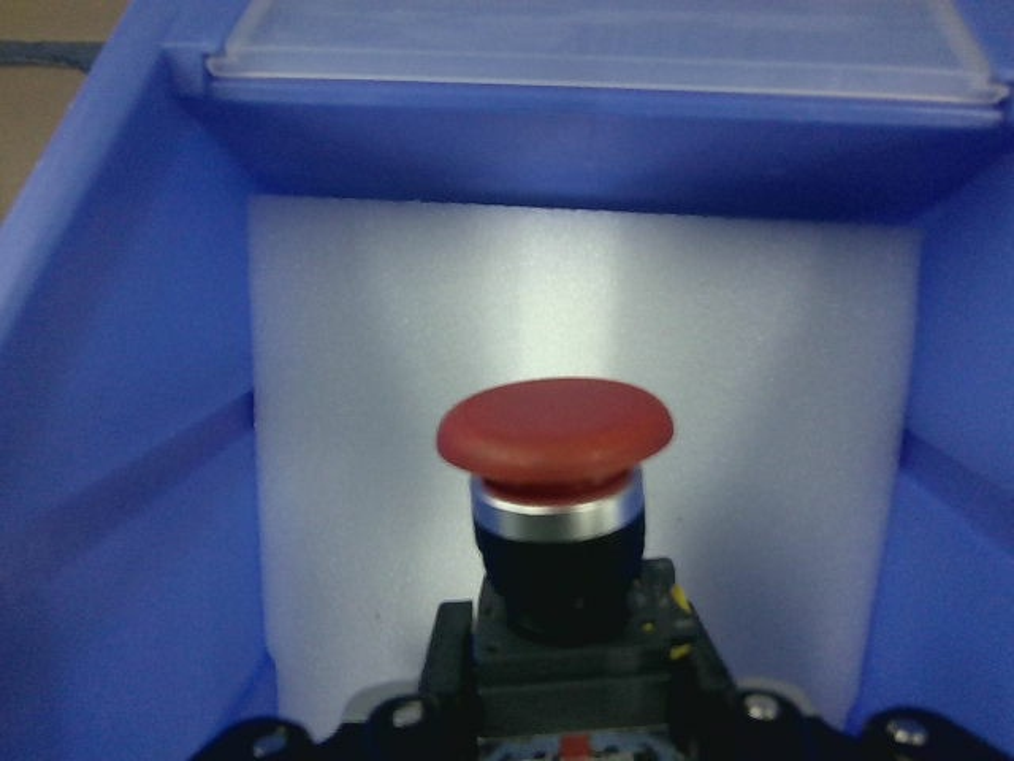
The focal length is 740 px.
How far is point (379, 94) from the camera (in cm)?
15.4
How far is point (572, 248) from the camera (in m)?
0.20
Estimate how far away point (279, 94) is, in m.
0.16
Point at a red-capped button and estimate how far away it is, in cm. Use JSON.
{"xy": [558, 436], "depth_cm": 13.6}
